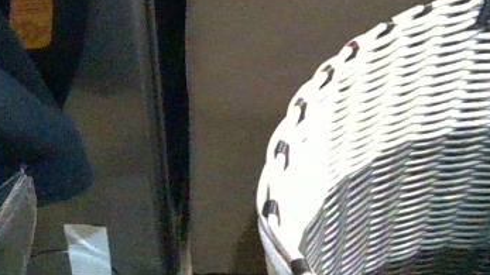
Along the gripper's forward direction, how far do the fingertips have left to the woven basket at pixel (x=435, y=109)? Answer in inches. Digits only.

10.1

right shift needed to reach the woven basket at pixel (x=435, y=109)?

yes

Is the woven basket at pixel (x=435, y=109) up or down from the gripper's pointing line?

down

